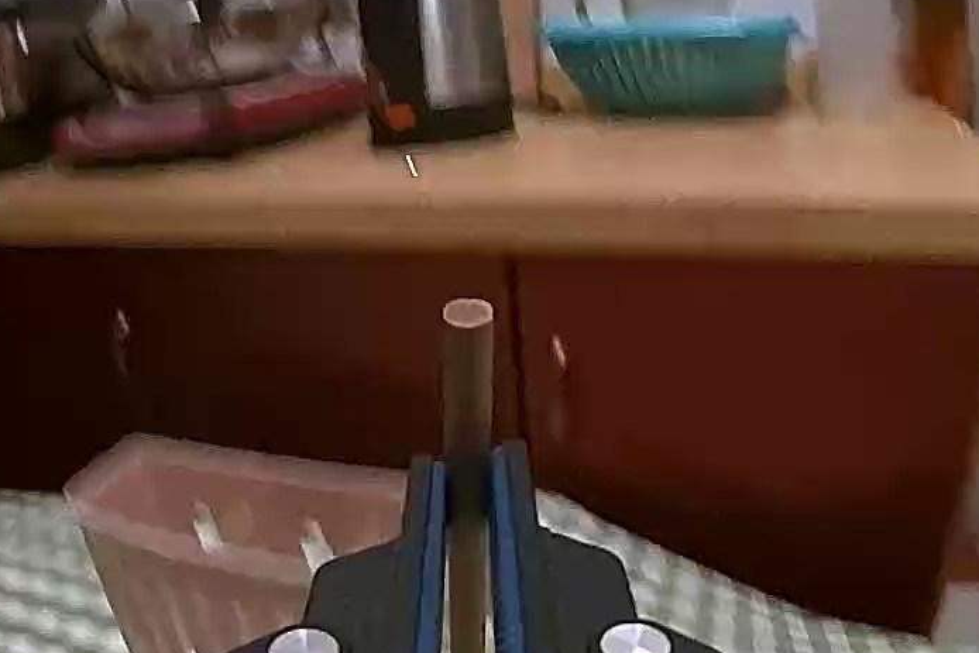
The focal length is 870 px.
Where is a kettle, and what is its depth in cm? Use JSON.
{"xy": [429, 17], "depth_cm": 78.4}
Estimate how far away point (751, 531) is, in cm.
65.9
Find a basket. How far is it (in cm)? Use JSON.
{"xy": [672, 62], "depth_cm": 84.2}
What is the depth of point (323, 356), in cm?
73.7
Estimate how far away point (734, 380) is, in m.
0.624
